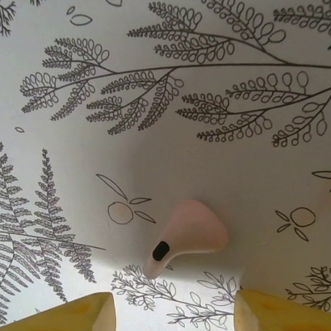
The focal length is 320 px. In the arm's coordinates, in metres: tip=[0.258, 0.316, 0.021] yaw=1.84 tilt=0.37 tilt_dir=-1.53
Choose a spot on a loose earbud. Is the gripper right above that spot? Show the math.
Loose earbud: pixel (181, 237)
Going straight down, the gripper lands at: (183, 287)
Offset right in the image ~ 0.004 m
Offset up in the image ~ 0.026 m
Image right, in the arm's axes = (cos(yaw), sin(yaw)) = (cos(1.84), sin(1.84)) = (-0.266, 0.964)
Image up, in the arm's axes = (-sin(yaw), cos(yaw)) = (-0.964, -0.266)
Move = offset right * image right + offset up * image up = 0.004 * (-0.266, 0.964) + 0.026 * (-0.964, -0.266) = (-0.026, -0.003) m
New position = tip + move = (0.258, 0.316) + (-0.026, -0.003) = (0.232, 0.313) m
Distance to move = sqrt((-0.026)**2 + (-0.003)**2) = 0.026 m
Lined up (within 0.02 m)? 0.026 >= 0.02, so no
